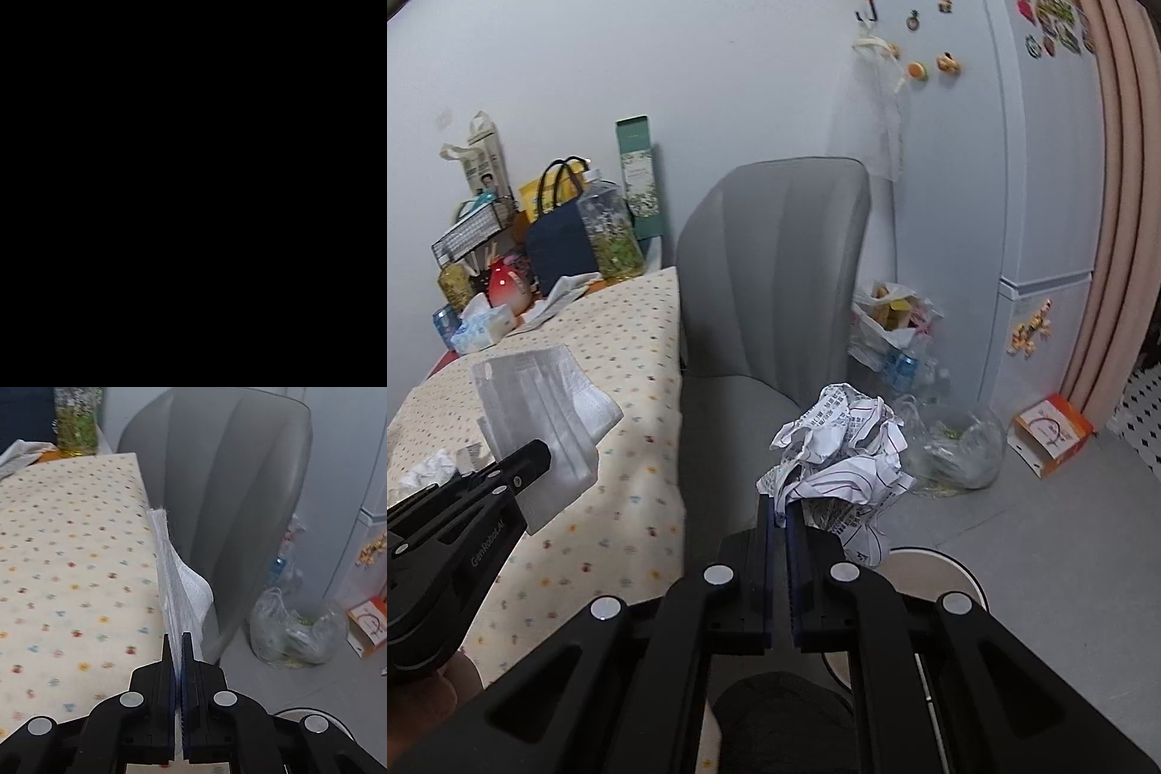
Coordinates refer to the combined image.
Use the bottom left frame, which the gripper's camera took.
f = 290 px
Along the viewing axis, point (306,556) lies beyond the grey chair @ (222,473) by 21.2 inches.
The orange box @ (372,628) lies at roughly 42.9 inches from the camera.
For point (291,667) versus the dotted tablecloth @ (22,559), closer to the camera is the dotted tablecloth @ (22,559).
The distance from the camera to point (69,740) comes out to 2.7 inches.
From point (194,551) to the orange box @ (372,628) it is 35.6 inches.
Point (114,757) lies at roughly 2.2 inches from the camera.
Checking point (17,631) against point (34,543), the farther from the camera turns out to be point (34,543).
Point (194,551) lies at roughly 28.3 inches from the camera.
